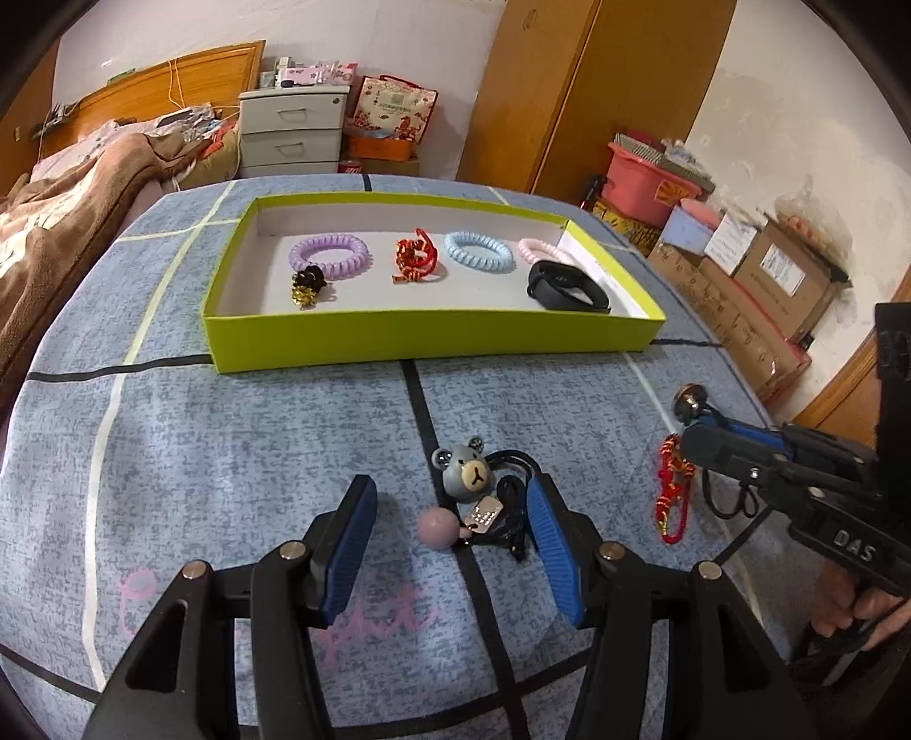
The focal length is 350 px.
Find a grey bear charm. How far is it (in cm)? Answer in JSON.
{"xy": [467, 473], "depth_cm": 12.8}
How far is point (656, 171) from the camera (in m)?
0.735
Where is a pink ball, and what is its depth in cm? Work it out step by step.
Location: (437, 527)
Edges: (417, 528), (460, 528)
Span in pixels = 460 - 417 = 43 px
Physical span ≈ 1.5 cm
Depth = focal length × physical span / span in pixels = 350 × 1.5 / 43 = 12.2 cm
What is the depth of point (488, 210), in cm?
26.7
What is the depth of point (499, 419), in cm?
15.9
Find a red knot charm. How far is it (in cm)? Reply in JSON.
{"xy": [416, 259], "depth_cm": 21.9}
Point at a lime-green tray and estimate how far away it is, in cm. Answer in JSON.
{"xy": [433, 336], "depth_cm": 16.0}
